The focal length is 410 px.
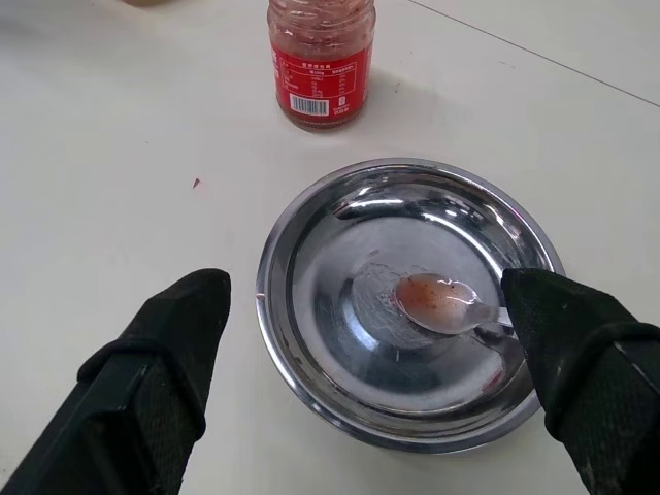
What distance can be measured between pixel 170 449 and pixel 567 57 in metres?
0.348

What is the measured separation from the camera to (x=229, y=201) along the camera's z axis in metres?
0.232

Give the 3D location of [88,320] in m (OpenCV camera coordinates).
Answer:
(-0.118, 0.036, 0.201)

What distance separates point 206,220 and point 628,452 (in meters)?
0.205

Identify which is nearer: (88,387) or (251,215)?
(88,387)

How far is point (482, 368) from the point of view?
18.0 centimetres

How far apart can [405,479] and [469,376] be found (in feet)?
0.166

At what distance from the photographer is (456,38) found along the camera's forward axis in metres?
0.301

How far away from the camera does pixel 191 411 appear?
0.074m

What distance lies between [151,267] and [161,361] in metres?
0.162

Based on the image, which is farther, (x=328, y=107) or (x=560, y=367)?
(x=328, y=107)

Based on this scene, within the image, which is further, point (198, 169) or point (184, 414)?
point (198, 169)

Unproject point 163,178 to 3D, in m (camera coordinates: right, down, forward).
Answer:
(-0.095, -0.040, 0.237)

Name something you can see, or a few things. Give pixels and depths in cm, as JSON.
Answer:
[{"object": "round steel dish", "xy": [279, 269], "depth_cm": 20.0}, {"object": "spoon", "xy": [442, 303], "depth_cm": 20.0}]

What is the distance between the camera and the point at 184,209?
228mm

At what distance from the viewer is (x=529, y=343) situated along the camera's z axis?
8.9 cm

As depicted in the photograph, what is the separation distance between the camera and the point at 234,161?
0.805 feet

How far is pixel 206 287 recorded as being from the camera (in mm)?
89
